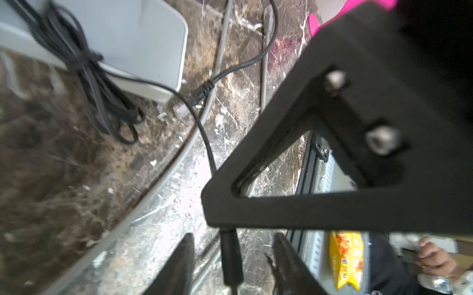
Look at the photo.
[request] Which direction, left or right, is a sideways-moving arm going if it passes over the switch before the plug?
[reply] Right
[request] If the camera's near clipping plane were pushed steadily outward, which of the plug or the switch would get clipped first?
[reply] The plug
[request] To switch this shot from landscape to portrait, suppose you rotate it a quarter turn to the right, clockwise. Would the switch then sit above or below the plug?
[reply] Above
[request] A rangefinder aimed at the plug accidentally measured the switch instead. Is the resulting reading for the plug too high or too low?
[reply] Too high
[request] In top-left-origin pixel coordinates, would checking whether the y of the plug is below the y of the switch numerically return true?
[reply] No
